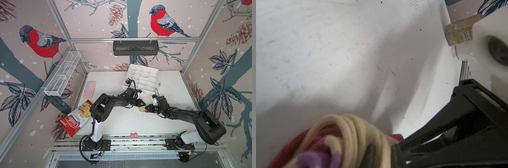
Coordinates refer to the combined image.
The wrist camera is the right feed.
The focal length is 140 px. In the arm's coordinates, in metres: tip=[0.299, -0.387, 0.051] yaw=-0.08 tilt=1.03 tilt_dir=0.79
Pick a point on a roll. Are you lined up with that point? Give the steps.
Roll: pixel (315, 154)
Spot straight below the gripper: (381, 151)
Gap right in the image ≈ -0.043 m
Gap up in the image ≈ 0.006 m (measured in the arm's xy plane; from this camera angle, the point appears below the landing spot)
Image right, in the arm's axes = (cos(yaw), sin(yaw)) = (cos(-0.08), sin(-0.08)) = (0.997, -0.080)
Image up, in the arm's axes = (-sin(yaw), cos(yaw)) = (0.080, 0.997)
Move = gap right × image right + gap up × image up = -0.043 × (0.997, -0.080) + 0.006 × (0.080, 0.997) = (-0.042, 0.009) m
Goal = tip + move = (0.299, -0.387) + (-0.042, 0.009) = (0.257, -0.378) m
Length of the move = √((-0.042)² + 0.009²) = 0.043 m
Lined up (within 0.02 m)? 0.043 ≥ 0.02, so no
